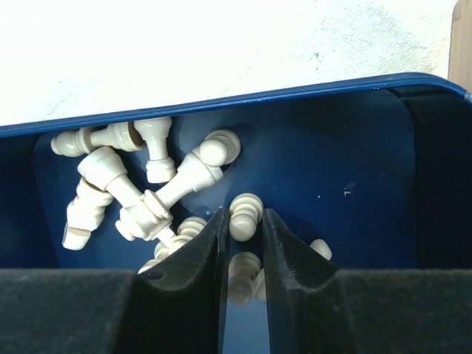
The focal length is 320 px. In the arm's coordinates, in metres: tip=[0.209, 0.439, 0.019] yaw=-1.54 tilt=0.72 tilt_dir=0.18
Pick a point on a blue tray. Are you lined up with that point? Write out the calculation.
Blue tray: pixel (447, 177)
Going straight down, the gripper lands at: (245, 214)
Offset right in the picture: about 0.074 m
Offset up in the picture: about 0.025 m
Picture right, in the arm's axes = (cos(yaw), sin(yaw)) = (cos(-1.54), sin(-1.54)) = (0.031, -1.000)
Picture up, in the arm's axes = (-sin(yaw), cos(yaw)) = (1.000, 0.031)
Move = offset right * picture right + offset up * picture up = 0.074 * (0.031, -1.000) + 0.025 * (1.000, 0.031) = (0.027, -0.073) m
Target = tip + move = (0.209, 0.439) + (0.027, -0.073) = (0.236, 0.366) m
Length of the move = sqrt(0.027^2 + (-0.073)^2) = 0.078 m
Lined up (within 0.02 m)? 0.078 >= 0.02, so no
